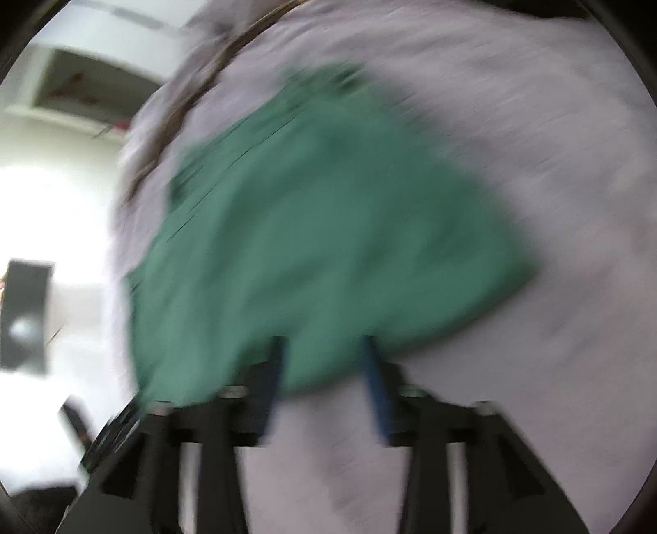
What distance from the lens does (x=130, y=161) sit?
1.960ft

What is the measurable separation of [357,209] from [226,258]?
0.468ft

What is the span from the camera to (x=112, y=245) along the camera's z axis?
712mm

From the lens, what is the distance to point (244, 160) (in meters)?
0.251

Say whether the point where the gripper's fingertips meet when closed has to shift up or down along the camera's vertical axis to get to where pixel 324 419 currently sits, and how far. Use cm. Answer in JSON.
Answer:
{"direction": "down", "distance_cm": 6.5}

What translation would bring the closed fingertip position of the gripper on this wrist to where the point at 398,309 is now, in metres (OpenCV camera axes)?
(0.043, -0.019, 0.013)

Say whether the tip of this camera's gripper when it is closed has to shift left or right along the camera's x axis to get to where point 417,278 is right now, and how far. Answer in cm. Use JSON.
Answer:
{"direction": "right", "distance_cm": 5.3}

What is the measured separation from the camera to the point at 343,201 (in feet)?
0.575

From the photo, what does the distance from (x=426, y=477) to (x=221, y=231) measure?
26.6 centimetres

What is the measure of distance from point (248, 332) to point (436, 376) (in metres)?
0.155

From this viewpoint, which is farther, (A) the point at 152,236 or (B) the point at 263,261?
(A) the point at 152,236

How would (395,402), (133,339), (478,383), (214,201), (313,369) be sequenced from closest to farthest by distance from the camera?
(395,402) < (478,383) < (313,369) < (214,201) < (133,339)

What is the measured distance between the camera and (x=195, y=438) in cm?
6.4

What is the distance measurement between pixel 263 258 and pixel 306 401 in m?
0.122

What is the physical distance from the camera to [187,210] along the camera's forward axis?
0.316 m

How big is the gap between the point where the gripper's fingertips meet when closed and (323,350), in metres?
0.042

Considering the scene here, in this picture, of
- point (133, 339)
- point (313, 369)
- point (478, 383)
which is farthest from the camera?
point (133, 339)

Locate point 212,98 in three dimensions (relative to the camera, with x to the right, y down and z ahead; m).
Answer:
(-0.224, -0.370, 0.386)

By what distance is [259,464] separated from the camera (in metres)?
0.194

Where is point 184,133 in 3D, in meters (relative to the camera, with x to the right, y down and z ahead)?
(-0.306, -0.325, 0.434)

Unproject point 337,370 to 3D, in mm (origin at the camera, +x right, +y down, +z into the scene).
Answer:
(10, 60, 160)

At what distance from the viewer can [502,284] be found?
4.48 inches

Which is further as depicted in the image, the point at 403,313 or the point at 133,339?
the point at 133,339

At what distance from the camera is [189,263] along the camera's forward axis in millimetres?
286

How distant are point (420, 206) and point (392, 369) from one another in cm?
9.9

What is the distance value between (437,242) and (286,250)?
115 millimetres

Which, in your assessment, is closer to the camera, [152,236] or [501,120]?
[501,120]
